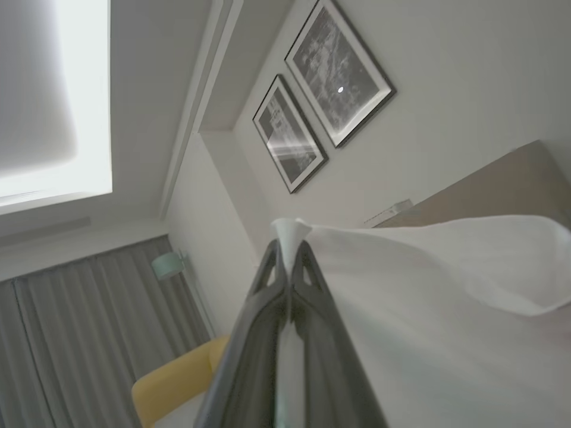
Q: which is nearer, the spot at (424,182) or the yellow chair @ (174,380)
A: the spot at (424,182)
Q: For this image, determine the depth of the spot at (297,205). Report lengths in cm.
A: 189.7 cm
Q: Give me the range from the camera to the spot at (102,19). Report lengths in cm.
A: 152.6 cm
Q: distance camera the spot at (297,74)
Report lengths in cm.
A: 160.0 cm
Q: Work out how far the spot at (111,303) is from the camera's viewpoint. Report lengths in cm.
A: 304.3 cm
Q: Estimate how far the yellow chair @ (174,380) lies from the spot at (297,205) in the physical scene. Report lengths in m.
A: 1.747 m
